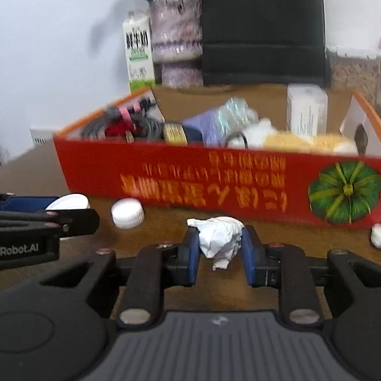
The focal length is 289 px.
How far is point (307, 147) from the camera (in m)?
0.245
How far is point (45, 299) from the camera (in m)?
0.054
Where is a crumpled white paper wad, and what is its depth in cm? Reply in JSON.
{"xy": [219, 232], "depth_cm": 13.3}
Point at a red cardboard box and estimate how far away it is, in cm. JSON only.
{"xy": [228, 183], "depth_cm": 23.1}
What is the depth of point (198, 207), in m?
0.254
